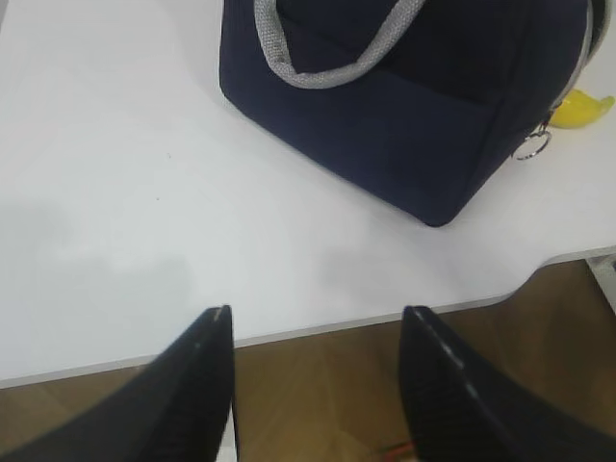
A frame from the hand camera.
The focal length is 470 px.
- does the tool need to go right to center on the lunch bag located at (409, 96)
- Yes.
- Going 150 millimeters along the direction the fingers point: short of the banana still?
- Yes.
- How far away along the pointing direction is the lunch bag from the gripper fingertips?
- Around 193 millimeters.
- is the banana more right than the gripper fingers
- Yes.
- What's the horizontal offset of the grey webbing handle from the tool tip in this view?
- Left by 25 millimeters.
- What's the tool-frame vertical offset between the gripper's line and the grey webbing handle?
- Up by 69 millimeters.
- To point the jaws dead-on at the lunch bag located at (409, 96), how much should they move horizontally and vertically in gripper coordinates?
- Right by 58 millimeters; up by 37 millimeters.
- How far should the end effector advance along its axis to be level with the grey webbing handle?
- Around 211 millimeters.
